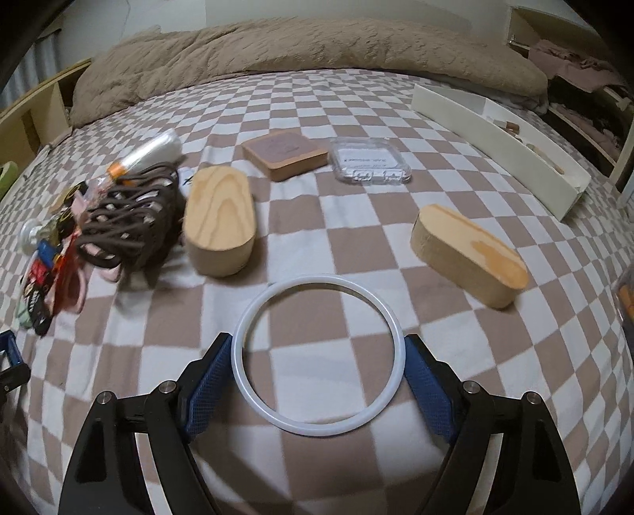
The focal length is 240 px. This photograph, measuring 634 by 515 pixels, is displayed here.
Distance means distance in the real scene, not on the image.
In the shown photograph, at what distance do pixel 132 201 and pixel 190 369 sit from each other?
0.12 metres

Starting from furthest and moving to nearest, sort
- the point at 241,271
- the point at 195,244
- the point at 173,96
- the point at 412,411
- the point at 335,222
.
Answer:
the point at 173,96
the point at 335,222
the point at 241,271
the point at 195,244
the point at 412,411

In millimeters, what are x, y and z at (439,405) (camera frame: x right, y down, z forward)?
(41, 45, 67)

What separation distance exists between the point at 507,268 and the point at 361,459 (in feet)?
0.43

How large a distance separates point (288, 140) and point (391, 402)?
24.0 centimetres

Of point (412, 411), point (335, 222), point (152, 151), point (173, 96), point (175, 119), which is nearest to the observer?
point (412, 411)

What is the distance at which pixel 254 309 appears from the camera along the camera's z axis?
121mm

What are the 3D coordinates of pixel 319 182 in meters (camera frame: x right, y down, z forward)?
(0.001, -0.077, 0.197)

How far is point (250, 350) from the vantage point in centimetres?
11.1

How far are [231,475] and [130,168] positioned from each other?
26.6 centimetres

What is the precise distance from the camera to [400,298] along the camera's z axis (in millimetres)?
131

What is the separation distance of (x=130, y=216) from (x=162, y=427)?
0.12 meters

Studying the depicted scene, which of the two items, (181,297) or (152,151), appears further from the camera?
(152,151)

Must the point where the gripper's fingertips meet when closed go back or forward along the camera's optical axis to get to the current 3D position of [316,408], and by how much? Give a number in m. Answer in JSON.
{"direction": "back", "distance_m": 0.033}

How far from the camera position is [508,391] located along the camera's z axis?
93 mm

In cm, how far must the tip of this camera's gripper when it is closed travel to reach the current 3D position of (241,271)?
6.1

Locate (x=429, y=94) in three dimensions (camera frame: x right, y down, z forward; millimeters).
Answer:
(175, -283, 282)

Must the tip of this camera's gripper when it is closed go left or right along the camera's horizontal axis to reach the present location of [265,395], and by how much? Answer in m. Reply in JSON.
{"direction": "left", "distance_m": 0.025}

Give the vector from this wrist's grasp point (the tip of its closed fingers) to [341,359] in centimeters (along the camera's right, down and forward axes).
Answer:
(1.0, 0.4, -1.9)

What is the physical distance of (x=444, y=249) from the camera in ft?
0.42

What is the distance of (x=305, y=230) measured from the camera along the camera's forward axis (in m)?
0.16

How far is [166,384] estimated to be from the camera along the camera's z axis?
6.8 centimetres

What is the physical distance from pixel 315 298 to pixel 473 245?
0.10 metres

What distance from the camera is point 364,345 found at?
114mm

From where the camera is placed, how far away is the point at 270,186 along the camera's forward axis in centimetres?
19.3

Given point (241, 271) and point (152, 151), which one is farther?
point (152, 151)

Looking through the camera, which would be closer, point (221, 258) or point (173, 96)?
point (221, 258)
